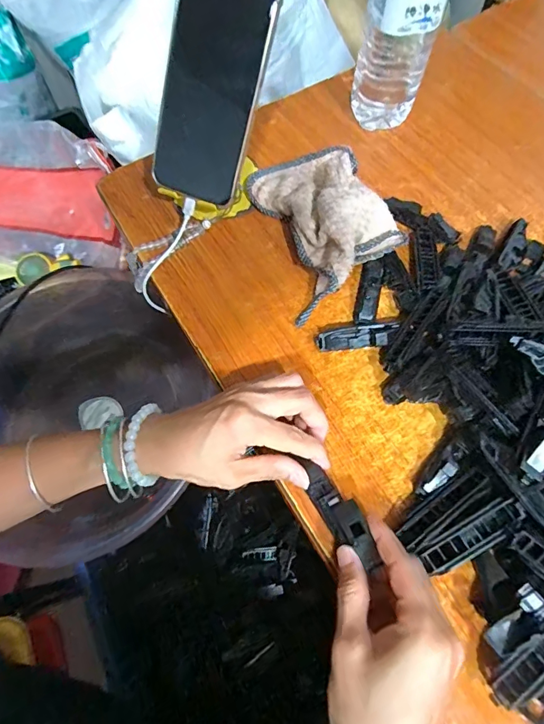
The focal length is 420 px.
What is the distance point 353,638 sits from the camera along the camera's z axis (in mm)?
232

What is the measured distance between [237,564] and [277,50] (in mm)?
766

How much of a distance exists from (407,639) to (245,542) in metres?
0.42

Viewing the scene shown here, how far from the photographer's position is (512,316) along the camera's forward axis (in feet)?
1.03

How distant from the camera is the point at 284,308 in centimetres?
37.3

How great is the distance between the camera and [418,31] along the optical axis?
37.0cm

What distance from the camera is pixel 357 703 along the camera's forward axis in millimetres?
217

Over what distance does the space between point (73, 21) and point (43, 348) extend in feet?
2.13

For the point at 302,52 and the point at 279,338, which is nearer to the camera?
the point at 279,338

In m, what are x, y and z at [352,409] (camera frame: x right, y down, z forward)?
(0.064, 0.037, 0.336)

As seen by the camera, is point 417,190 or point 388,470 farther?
point 417,190

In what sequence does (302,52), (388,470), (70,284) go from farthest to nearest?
1. (302,52)
2. (70,284)
3. (388,470)

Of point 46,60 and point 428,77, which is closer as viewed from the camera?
point 428,77

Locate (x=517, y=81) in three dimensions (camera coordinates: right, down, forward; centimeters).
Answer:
(30.6, -35.0, 50.1)

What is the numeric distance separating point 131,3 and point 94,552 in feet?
2.66

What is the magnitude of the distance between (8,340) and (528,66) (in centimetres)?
79.0

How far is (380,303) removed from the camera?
373 millimetres

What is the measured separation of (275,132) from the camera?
470 millimetres

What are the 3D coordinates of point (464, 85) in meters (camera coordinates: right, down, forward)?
(0.239, -0.344, 0.498)

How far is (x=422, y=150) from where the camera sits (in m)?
0.45

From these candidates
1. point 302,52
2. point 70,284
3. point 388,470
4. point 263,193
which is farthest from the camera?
point 302,52

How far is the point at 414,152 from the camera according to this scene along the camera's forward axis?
45.0 cm

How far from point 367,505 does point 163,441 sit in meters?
0.15
